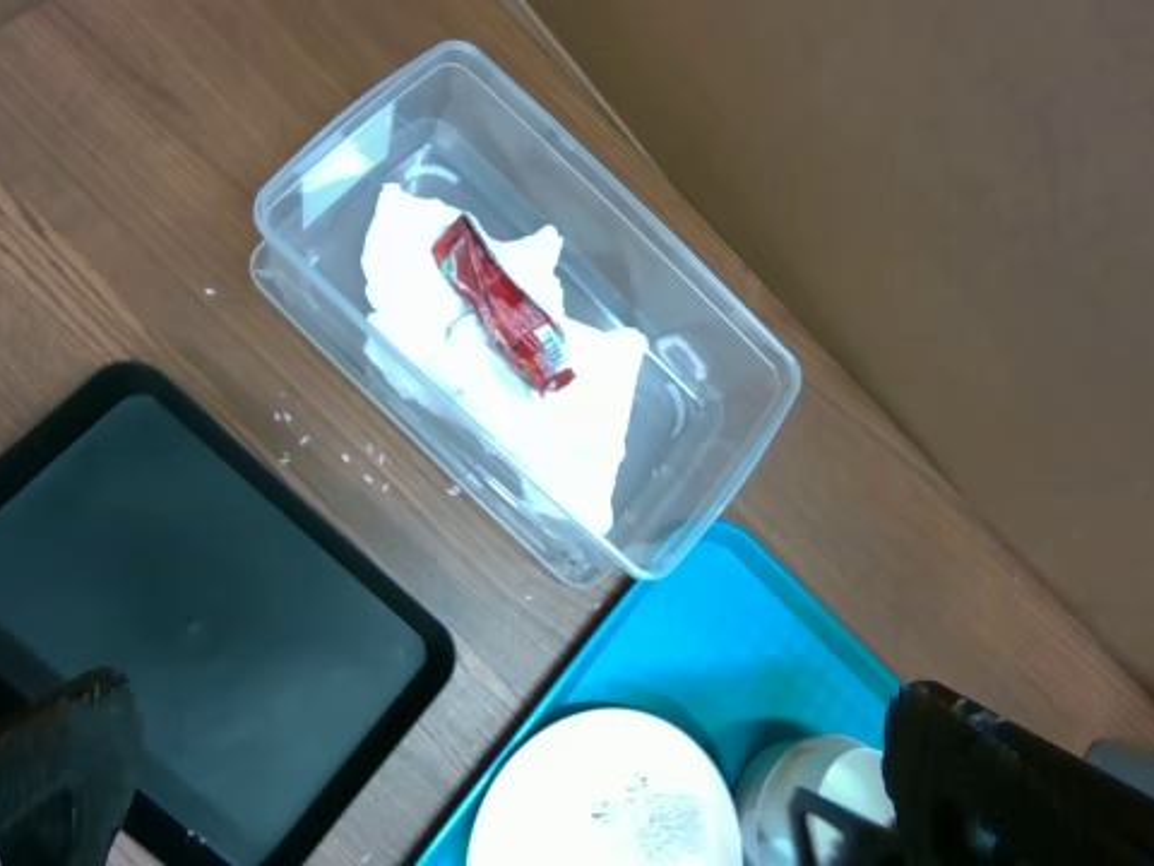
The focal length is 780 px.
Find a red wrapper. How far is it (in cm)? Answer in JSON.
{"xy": [522, 328], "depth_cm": 53.0}
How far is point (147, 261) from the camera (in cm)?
49.8
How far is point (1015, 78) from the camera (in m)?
0.412
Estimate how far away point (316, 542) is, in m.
0.492
